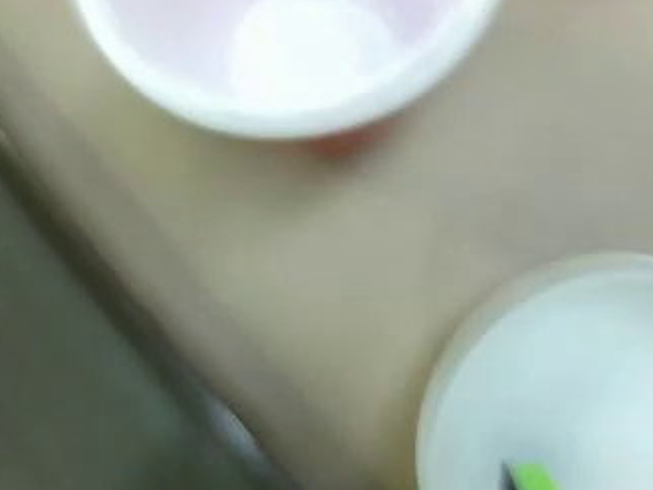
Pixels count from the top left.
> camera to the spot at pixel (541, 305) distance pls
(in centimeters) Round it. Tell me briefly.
About 25 centimeters from the camera.
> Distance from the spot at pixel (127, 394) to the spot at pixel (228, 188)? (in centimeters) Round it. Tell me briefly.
Looks like 8 centimeters.
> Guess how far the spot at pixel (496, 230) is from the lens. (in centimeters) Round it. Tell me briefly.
Approximately 25 centimeters.
